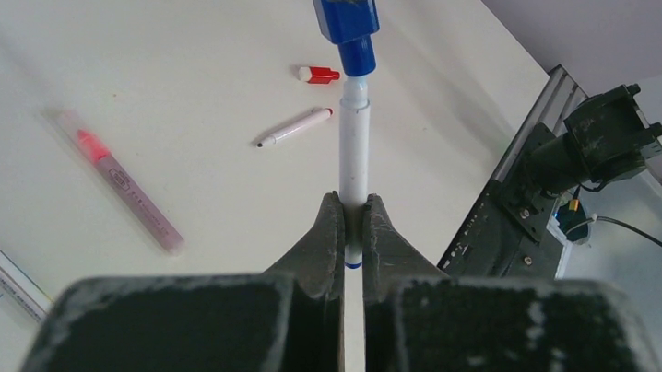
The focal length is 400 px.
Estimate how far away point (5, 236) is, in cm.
21.9
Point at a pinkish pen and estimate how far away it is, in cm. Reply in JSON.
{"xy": [83, 136], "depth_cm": 25.9}
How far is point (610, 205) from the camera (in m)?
0.59
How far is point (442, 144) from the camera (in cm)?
45.4
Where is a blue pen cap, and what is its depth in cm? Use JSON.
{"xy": [348, 23], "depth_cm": 9.4}
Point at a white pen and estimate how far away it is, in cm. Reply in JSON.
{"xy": [319, 115], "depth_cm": 37.2}
